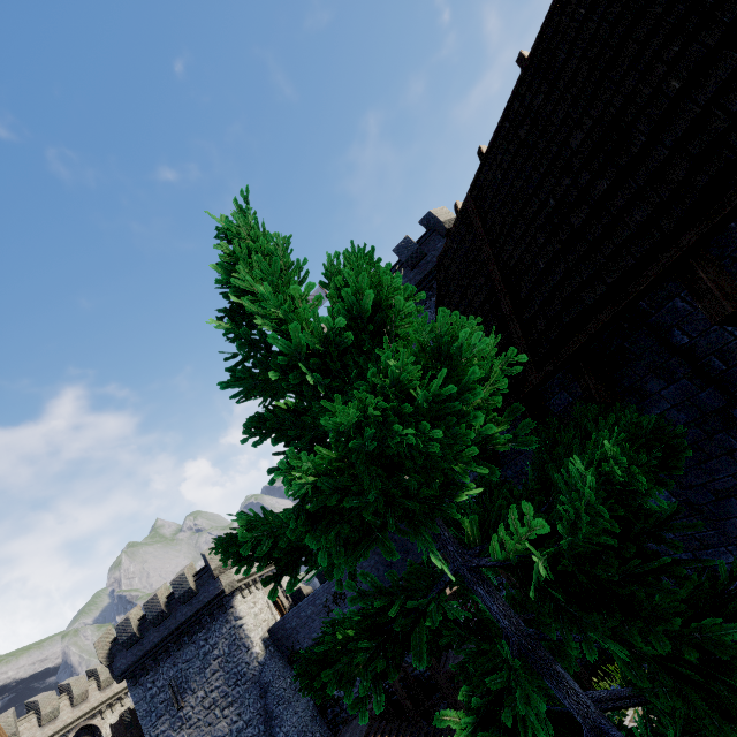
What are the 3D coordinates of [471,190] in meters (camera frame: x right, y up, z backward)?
(1.75, 3.03, -6.27)

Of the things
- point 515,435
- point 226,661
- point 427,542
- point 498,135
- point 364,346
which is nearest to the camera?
point 427,542

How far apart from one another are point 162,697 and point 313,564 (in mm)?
33553

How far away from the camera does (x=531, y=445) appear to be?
288 cm

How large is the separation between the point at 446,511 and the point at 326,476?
106cm

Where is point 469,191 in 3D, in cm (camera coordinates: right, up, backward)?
(173, 303, -631)

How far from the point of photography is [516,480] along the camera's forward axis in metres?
6.16

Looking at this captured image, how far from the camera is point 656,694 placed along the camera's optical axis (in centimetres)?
276

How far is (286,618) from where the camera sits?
85.4ft

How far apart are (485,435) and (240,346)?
7.27 ft

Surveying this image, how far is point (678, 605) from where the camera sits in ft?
7.38

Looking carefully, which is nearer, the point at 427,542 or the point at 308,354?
the point at 427,542

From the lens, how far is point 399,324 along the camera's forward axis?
2.64m

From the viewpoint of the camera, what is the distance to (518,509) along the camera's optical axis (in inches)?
111

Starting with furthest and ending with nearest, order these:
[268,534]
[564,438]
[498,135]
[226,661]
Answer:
[226,661]
[498,135]
[564,438]
[268,534]

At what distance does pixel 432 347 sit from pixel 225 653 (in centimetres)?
3172

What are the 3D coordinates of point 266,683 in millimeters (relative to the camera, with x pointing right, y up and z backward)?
(-6612, -20432, -23906)

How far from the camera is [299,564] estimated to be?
9.34ft

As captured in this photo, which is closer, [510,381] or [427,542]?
[427,542]

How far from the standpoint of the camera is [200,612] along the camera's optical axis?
2586 centimetres

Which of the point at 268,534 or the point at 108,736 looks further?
the point at 108,736

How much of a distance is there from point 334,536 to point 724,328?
3.71m

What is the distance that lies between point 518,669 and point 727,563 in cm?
318
